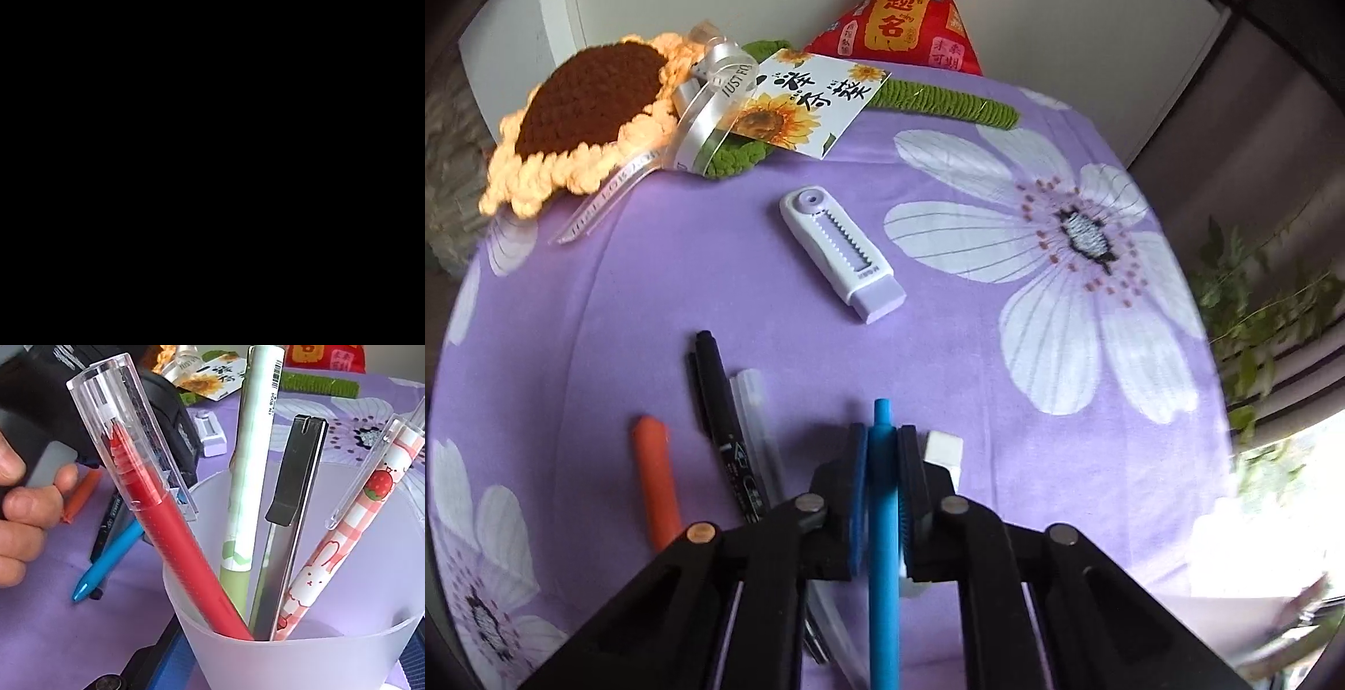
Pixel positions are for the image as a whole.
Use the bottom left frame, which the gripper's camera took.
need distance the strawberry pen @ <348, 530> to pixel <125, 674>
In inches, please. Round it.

About 3 in apart.

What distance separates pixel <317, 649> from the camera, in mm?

Estimated at 73 mm.

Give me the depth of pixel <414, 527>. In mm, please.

It's 105 mm away.

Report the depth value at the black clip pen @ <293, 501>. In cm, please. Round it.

Roughly 10 cm from the viewpoint.

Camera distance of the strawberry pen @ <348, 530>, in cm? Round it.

It's 10 cm away.

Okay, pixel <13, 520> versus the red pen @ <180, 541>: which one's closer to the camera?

The red pen @ <180, 541> is closer.

